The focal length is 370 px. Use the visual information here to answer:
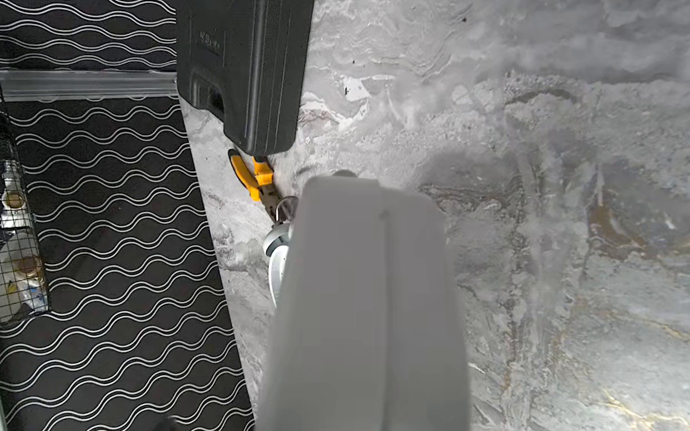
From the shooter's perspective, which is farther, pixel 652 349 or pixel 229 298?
pixel 229 298

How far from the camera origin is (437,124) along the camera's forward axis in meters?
0.297

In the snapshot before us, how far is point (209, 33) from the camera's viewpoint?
42.2 cm

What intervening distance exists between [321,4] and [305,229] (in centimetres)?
35.0

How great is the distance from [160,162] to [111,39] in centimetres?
22.7

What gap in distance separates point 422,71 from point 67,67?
2.204 ft

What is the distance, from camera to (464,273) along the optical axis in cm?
30.0

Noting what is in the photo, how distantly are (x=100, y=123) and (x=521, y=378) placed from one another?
781mm

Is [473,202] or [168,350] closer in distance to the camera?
[473,202]

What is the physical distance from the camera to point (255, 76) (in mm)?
369

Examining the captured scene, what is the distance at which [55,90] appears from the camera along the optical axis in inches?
24.95

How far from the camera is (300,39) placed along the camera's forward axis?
14.95 inches

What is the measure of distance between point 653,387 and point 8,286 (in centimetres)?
65.6

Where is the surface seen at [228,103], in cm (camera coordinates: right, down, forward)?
(-13.4, -11.7, 41.3)

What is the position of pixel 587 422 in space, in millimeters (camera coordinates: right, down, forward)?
(152, 124, 252)

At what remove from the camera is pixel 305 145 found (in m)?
0.429

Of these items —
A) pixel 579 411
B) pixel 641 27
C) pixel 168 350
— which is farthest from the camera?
pixel 168 350

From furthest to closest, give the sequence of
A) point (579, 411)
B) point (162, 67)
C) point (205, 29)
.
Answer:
point (162, 67) → point (205, 29) → point (579, 411)

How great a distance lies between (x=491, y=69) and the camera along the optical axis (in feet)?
0.855

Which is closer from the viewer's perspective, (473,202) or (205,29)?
(473,202)

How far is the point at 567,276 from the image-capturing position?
247 mm

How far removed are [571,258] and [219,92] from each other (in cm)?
37.6

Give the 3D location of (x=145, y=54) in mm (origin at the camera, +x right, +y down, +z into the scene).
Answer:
(-377, -283, 673)
